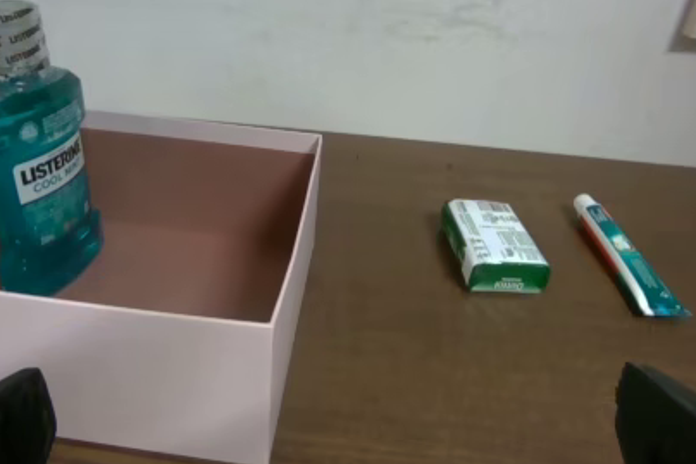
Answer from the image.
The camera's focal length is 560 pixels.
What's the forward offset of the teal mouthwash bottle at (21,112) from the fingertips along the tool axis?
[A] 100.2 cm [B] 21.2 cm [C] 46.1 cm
B
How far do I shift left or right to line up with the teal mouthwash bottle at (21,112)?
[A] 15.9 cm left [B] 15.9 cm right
A
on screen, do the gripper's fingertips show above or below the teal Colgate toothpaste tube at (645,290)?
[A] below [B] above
A
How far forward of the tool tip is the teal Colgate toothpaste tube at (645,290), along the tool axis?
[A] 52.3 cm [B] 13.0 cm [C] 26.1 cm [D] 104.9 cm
C
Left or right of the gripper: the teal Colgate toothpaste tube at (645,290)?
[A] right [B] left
A
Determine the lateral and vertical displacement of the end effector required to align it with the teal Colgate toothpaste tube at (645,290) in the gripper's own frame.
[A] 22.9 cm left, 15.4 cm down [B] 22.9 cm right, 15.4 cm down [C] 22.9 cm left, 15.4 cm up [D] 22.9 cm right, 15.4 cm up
B
